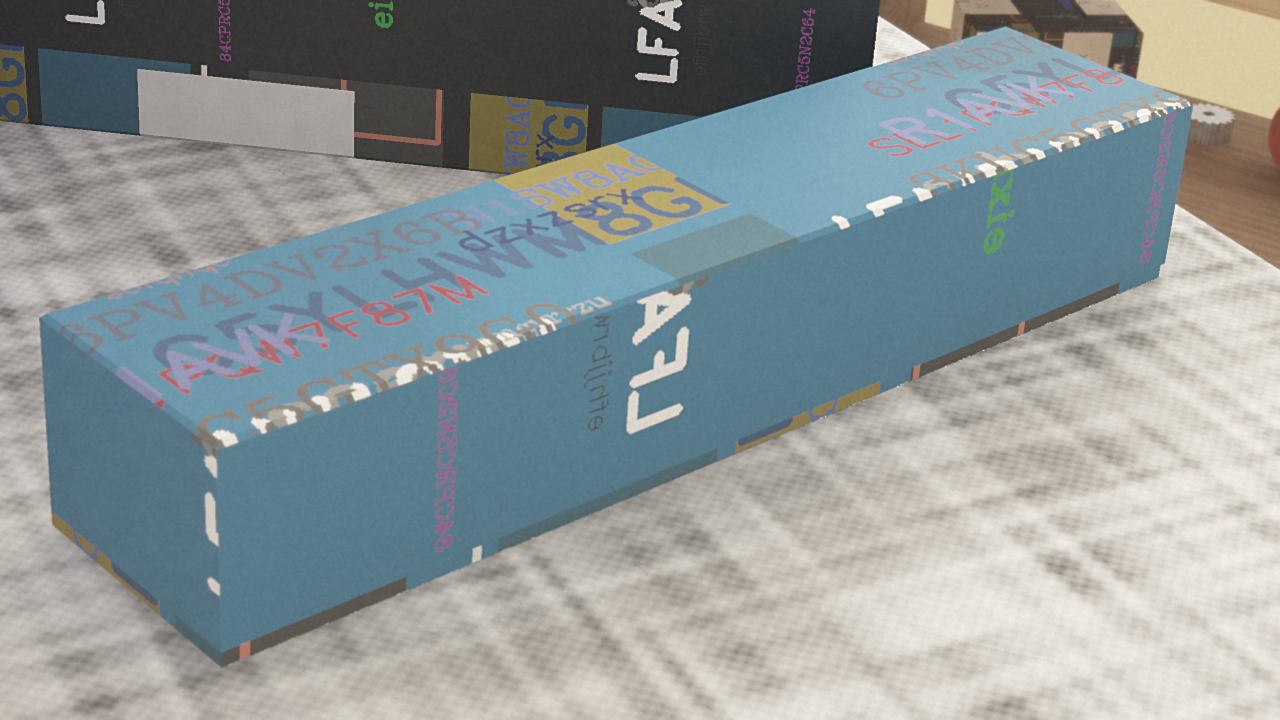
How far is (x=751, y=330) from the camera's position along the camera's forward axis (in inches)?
15.15

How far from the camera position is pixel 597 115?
0.48m

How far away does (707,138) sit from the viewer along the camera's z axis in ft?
1.37

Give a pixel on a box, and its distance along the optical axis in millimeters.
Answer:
(586, 329), 359 millimeters

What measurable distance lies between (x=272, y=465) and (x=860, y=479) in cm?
10.5

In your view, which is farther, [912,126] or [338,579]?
[912,126]

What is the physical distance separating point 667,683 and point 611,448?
0.05 m

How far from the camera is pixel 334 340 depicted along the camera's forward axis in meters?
0.35

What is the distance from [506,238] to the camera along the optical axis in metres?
0.38

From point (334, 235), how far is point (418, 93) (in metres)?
0.11

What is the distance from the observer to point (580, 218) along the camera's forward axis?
0.39 metres

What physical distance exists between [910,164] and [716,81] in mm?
69

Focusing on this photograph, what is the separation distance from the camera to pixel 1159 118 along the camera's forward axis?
440mm

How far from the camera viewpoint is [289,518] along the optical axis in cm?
33.3

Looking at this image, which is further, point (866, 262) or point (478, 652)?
point (866, 262)

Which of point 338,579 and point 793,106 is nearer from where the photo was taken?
point 338,579

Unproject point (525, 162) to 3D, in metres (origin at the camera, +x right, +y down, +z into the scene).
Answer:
(-0.022, -0.039, 0.483)

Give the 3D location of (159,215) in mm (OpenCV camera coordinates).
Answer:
(-89, -27, 460)
